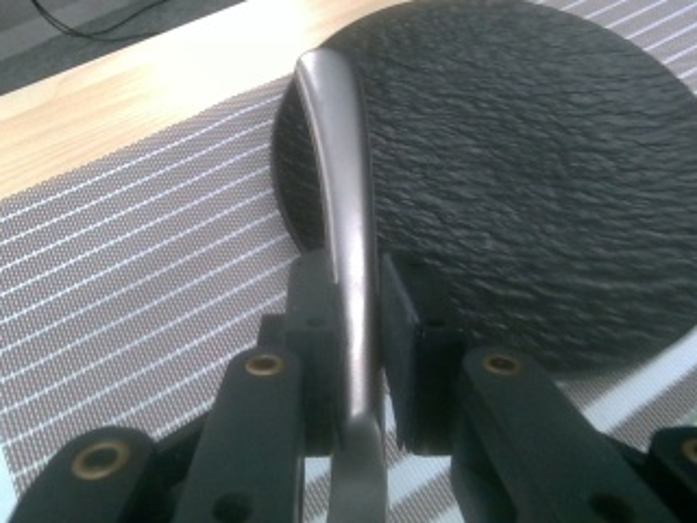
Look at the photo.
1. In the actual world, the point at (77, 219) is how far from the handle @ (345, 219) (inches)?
6.9 inches
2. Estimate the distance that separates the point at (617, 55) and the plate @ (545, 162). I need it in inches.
3.0 inches
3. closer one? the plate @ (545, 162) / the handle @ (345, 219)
the handle
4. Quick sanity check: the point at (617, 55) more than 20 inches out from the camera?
no
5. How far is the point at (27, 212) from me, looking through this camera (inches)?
8.4 inches
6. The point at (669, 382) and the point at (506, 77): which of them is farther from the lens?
the point at (506, 77)
